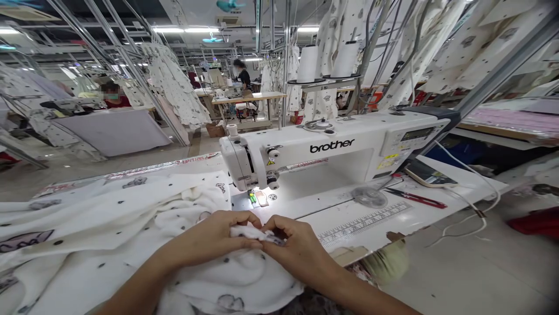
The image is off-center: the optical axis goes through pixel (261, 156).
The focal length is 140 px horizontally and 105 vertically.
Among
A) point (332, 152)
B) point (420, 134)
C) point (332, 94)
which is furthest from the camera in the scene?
point (332, 94)

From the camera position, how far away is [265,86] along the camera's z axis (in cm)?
242.3

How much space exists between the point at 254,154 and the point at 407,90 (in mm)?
2020

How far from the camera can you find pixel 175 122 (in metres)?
2.101

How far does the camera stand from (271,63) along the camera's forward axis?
221.1 centimetres

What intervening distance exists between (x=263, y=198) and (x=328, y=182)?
0.620 ft

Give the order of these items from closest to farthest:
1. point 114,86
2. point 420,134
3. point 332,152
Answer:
point 332,152 < point 420,134 < point 114,86

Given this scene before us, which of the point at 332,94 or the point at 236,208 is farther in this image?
the point at 332,94

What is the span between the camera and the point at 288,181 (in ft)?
1.292

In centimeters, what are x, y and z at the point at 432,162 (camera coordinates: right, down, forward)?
(55.4, 2.6, 44.1)

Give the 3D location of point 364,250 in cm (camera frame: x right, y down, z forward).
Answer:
(17.7, 21.5, 23.5)

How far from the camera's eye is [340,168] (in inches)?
16.79

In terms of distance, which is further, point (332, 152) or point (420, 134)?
point (420, 134)

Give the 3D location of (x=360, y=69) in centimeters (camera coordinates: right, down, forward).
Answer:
(32.7, -38.5, 45.5)

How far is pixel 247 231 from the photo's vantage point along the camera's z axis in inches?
8.25

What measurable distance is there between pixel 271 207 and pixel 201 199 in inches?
6.58

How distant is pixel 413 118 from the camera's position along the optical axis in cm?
27.6

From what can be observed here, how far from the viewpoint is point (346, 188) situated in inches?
14.09

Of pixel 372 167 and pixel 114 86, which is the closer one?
pixel 372 167

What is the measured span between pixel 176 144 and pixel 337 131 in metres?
2.628

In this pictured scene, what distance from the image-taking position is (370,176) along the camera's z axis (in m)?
0.370

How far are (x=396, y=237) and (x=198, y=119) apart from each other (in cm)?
243.4

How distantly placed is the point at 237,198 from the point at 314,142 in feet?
0.878
